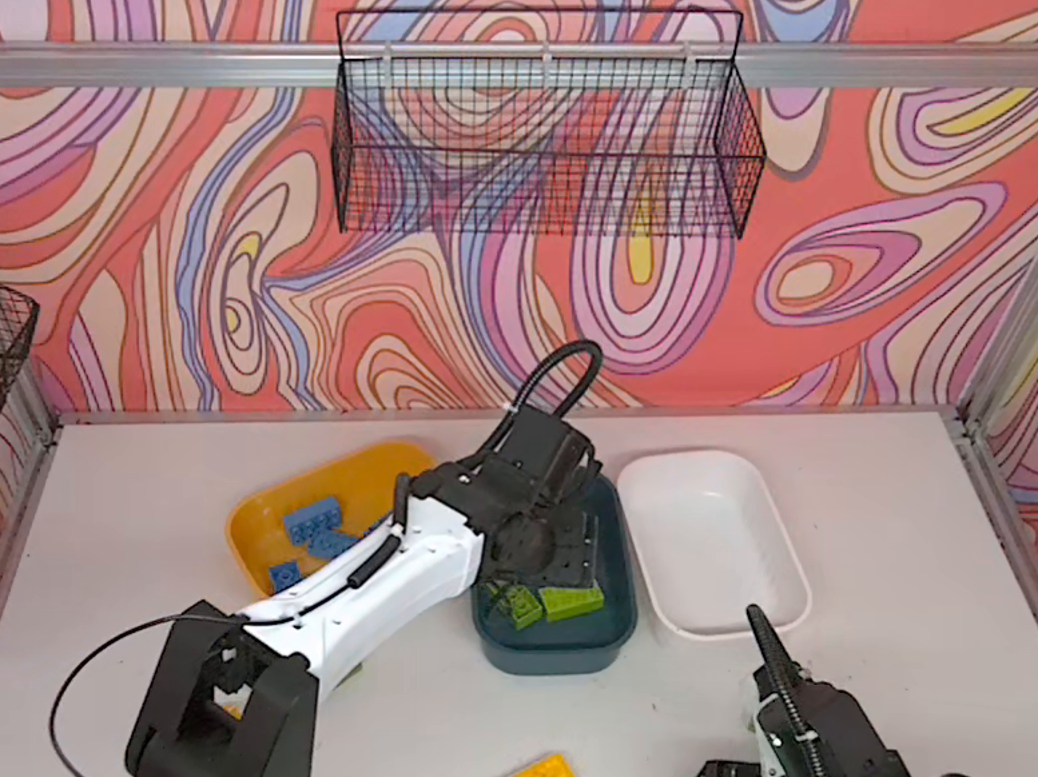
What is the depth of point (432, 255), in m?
1.128
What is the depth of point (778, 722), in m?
0.657
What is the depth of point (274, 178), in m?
1.041
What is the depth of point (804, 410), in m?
1.290
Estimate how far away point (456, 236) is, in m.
1.108
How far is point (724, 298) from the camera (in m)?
1.172
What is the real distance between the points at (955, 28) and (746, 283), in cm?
32.3
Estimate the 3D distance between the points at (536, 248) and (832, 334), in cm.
39.1
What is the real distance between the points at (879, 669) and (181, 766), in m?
0.749
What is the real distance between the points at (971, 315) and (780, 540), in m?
0.417
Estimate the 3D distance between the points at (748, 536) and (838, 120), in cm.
44.8
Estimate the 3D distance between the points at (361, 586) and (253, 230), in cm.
63.7
